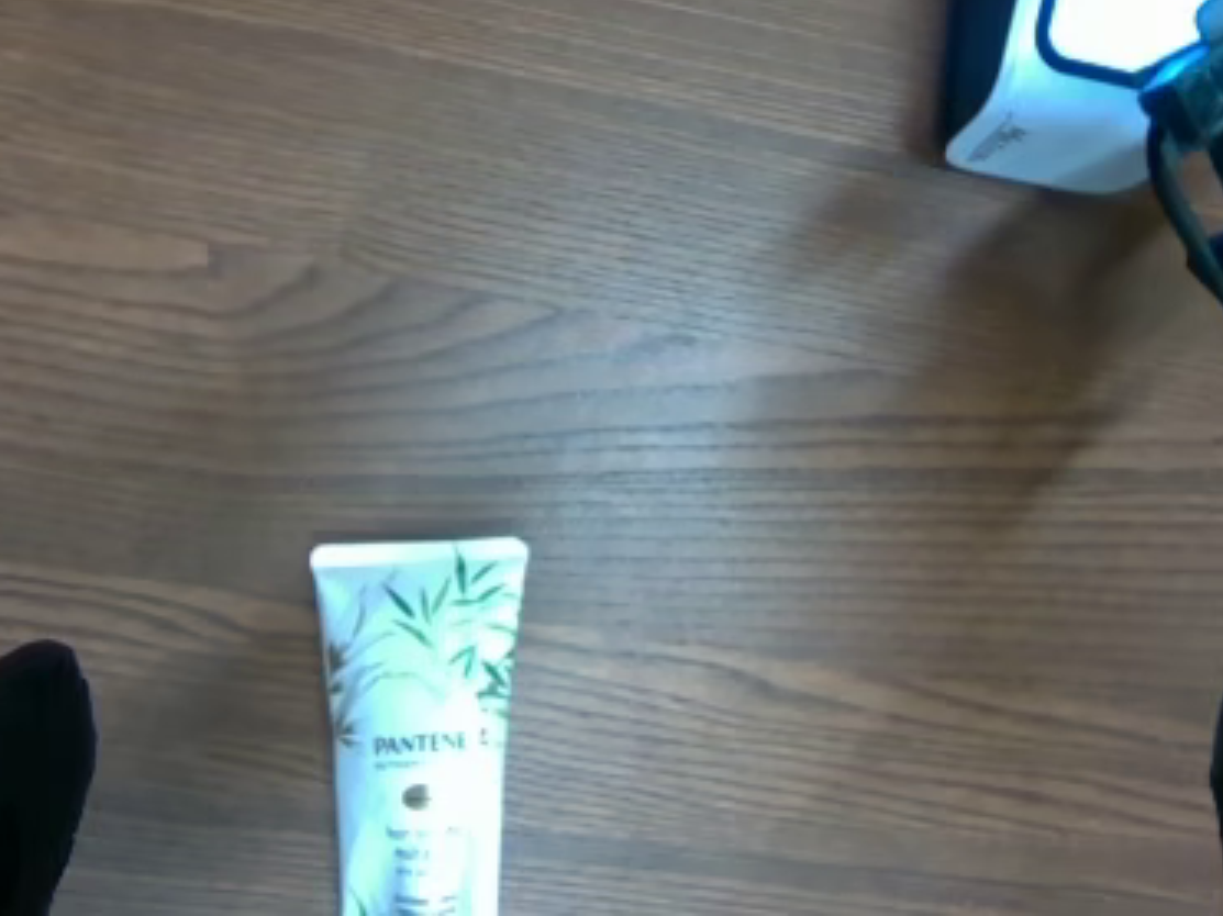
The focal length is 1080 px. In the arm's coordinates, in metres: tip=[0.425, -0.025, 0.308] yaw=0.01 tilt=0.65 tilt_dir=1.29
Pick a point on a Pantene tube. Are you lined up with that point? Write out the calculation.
Pantene tube: at (420, 598)
Where the gripper would land if it went straight down: (458, 547)
Error right in the image ≈ -0.013 m
Error up in the image ≈ -0.018 m
Image right, in the arm's axes = (cos(yaw), sin(yaw)) = (cos(0.01), sin(0.01)) = (1.000, 0.010)
Image up, in the arm's axes = (-sin(yaw), cos(yaw)) = (-0.010, 1.000)
Move = error right × image right + error up × image up = -0.013 × (1.000, 0.010) + (-0.018) × (-0.010, 1.000) = (-0.013, -0.018) m
New position = tip + move = (0.425, -0.025) + (-0.013, -0.018) = (0.412, -0.043) m
Distance to move = √((-0.013)² + (-0.018)²) = 0.022 m
Lined up (within 0.02 m)? 0.022 ≥ 0.02, so no
